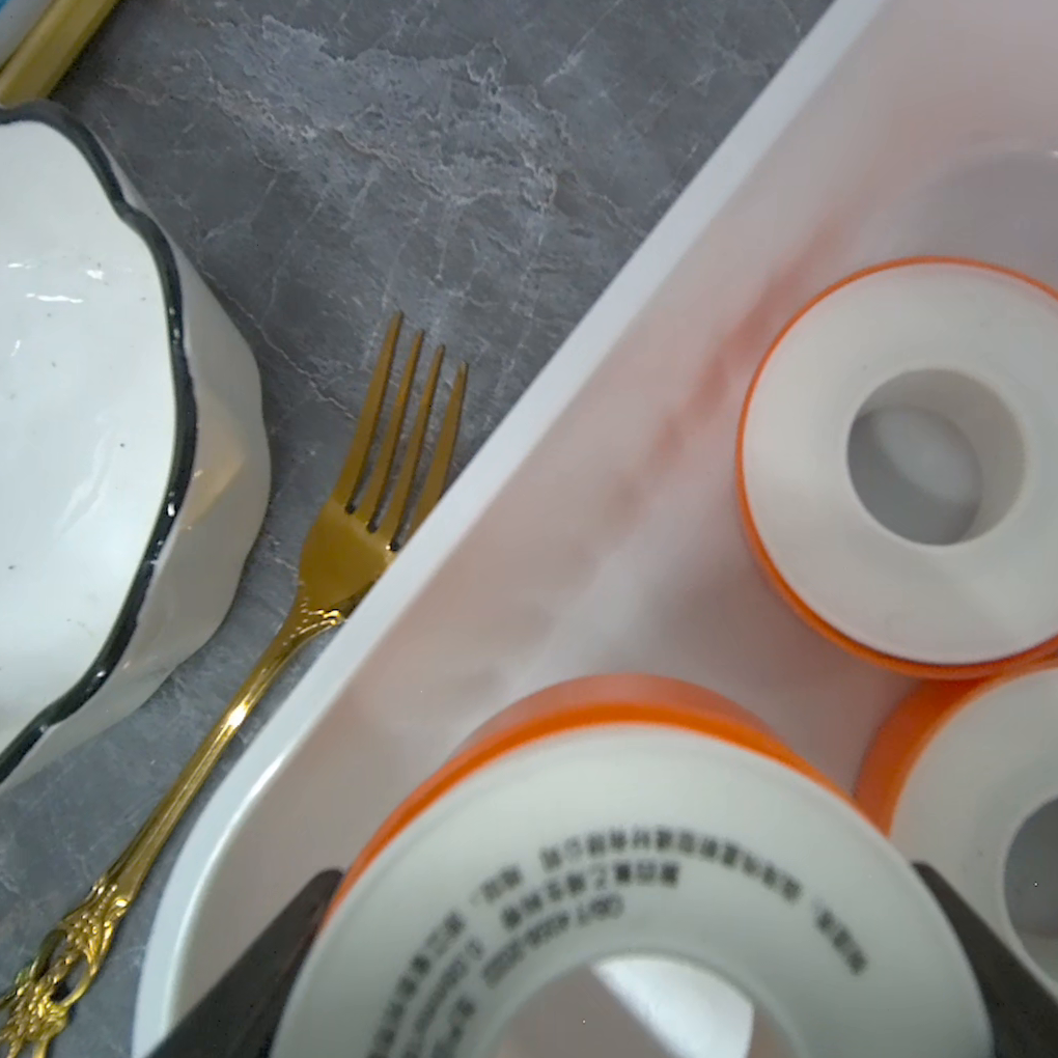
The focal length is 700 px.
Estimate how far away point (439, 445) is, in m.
0.165
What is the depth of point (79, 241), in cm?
16.6
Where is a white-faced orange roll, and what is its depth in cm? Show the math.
Location: (619, 823)
Edges: (335, 903), (934, 903)
Size in the image = 934 - 335 = 599 px
Physical size ≈ 5.5 cm
Depth = focal length × physical size / size in the image = 700 × 5.5 / 599 = 6.4 cm
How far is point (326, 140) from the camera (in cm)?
18.1
